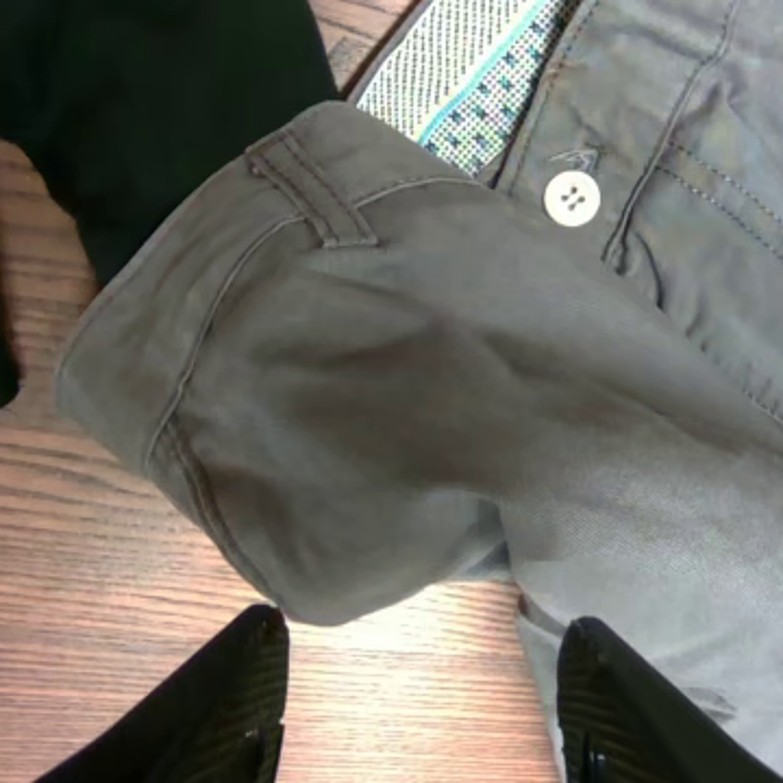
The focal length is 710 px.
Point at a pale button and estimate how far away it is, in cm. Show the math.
Location: (573, 192)
Opposite edges: (544, 197), (599, 197)
Size in the image = 599 - 544 = 55 px
Real size: about 1.6 cm
Depth = focal length * real size / size in the image = 710 * 1.6 / 55 = 20.7 cm
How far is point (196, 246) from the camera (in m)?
0.15
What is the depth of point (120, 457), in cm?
16.3
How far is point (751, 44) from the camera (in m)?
0.19
